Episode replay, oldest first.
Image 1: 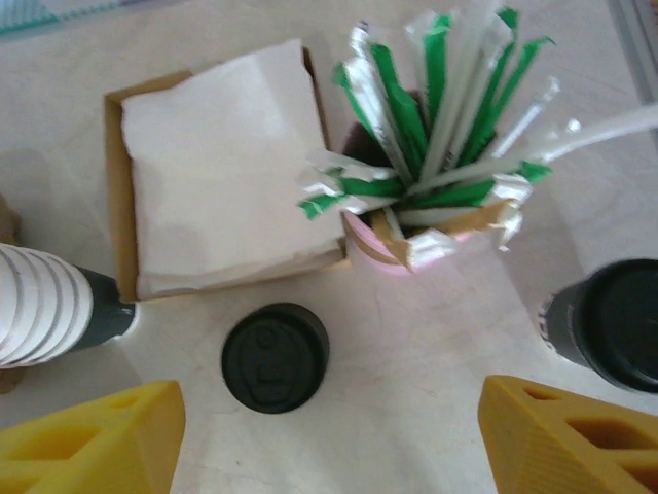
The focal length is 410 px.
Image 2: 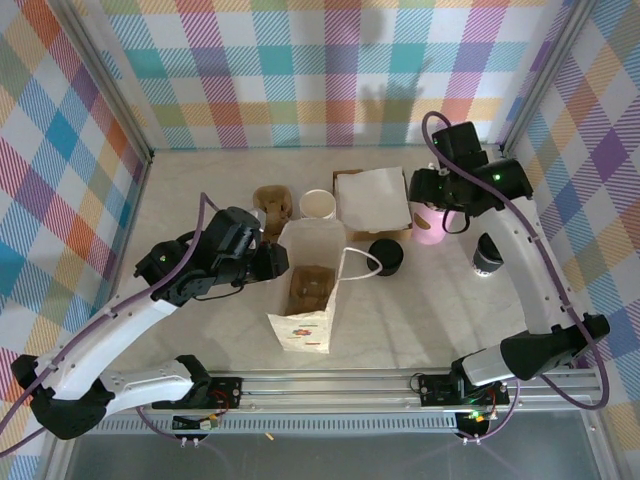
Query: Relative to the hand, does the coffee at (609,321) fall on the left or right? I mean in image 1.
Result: Relative to my fingers, the coffee at (609,321) is on my right.
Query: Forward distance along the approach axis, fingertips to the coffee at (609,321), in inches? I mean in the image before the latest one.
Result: The gripper's remaining advance to be level with the coffee at (609,321) is 5.5 inches.
